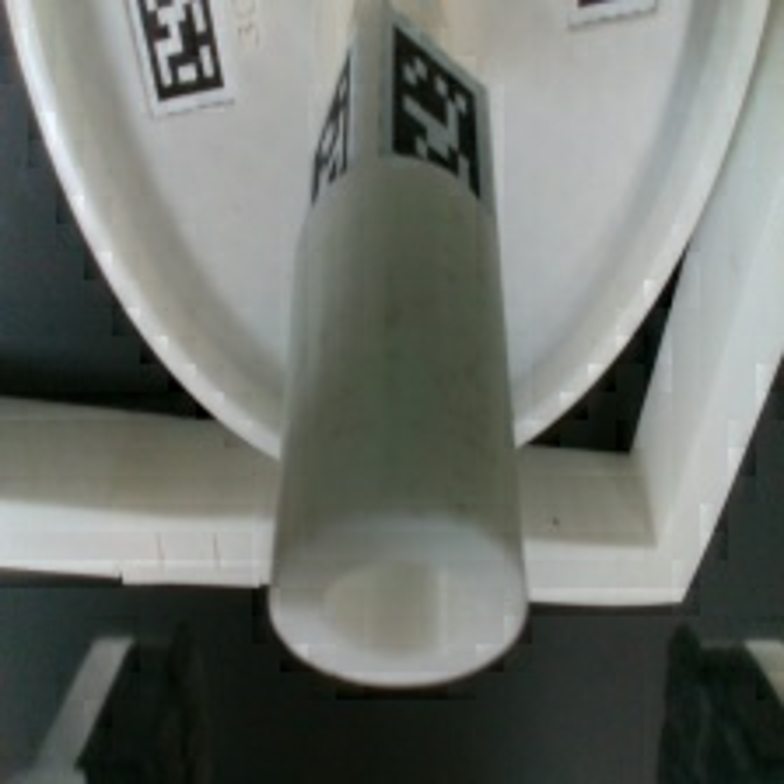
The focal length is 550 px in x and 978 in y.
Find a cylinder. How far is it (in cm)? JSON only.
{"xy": [404, 421], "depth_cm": 8.0}
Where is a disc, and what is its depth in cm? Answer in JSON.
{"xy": [124, 229], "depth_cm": 17.3}
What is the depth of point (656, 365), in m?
0.214
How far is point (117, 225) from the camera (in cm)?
17.1
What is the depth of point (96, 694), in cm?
7.2
